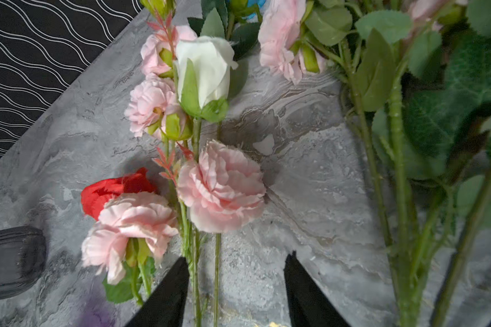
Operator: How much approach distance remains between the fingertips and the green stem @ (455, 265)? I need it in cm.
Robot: 1.5 cm
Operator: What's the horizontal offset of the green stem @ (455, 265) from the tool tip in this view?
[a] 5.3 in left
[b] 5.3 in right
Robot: [b]
